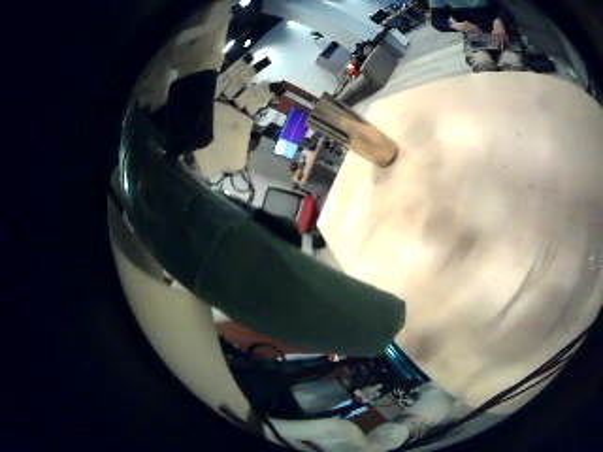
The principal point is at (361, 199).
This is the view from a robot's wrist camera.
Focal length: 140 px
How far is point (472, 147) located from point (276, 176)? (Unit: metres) 2.582
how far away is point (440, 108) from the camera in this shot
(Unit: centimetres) 35.0
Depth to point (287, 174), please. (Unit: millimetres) 2288
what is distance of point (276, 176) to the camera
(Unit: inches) 85.1
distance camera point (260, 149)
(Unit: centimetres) 196.2
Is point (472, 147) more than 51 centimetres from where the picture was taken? nope
